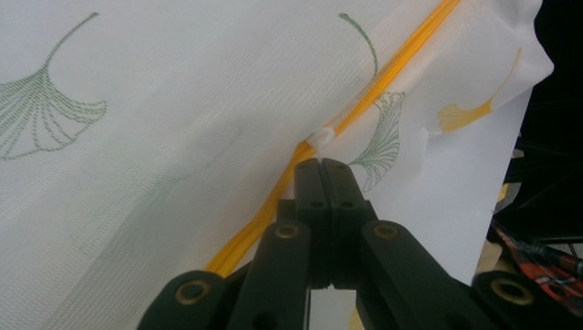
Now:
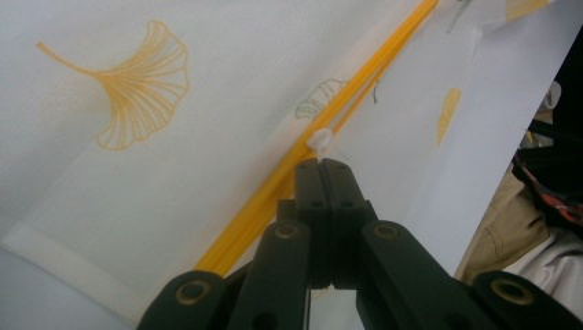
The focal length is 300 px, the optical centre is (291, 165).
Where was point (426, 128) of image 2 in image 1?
hidden
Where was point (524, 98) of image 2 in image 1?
[486, 173]
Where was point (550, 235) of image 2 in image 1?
hidden
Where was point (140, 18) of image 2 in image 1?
out of view
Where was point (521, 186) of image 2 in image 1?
[500, 252]
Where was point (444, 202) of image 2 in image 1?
out of view
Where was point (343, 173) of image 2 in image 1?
on the gripper
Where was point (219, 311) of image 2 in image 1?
on the gripper
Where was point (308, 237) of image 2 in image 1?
on the gripper
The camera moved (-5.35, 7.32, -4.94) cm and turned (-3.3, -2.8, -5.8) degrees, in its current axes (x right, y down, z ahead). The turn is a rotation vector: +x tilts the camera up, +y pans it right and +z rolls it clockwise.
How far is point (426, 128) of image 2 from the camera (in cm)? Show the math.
Same point in image 1: hidden, so can't triangulate
Estimated depth ≈ 22.6 cm
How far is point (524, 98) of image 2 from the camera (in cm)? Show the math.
Same point in image 1: (486, 173)
Lens distortion: small
Corrected for the turn = (486, 173) rotated by (3.3, 2.8, 5.8) degrees = (506, 177)
Disparity in y = 177 - 98 = 79 px
Pixels from centre = 177 - 165 = 12 px
Depth = (focal length × move down - pixels from centre × move ahead) / disparity = (300 × 7.32 - 12 × (-4.94)) / 79 = (2196 - (-59.28)) / 79 = 2255.28 / 79 = 28.5 cm
